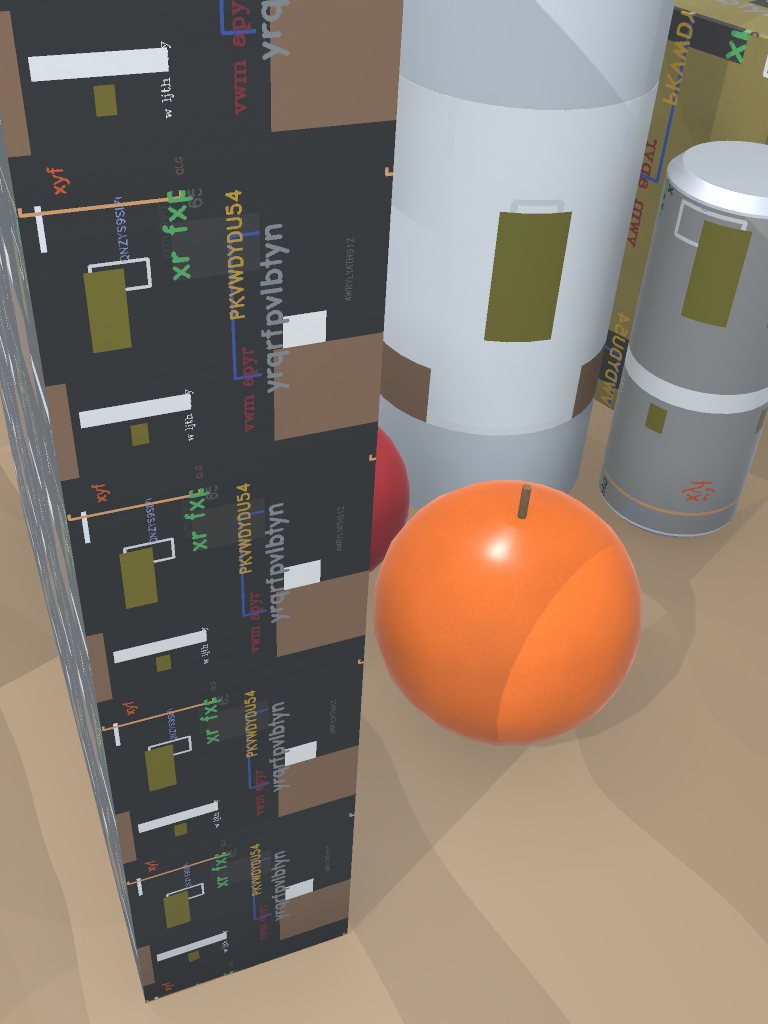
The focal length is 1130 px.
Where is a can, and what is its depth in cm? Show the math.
Pixel: (695, 349)
Edges: (663, 535), (750, 142)
Apparent size = √((750 - 663)² + (535 - 142)²) = 403 px
Real size ≈ 13.9 cm
Distance from the camera = focal length · real size / apparent size = 1130 · 13.9 / 403 = 39.0 cm
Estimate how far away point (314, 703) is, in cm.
22.8
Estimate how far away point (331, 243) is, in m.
0.16
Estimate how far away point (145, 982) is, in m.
0.27
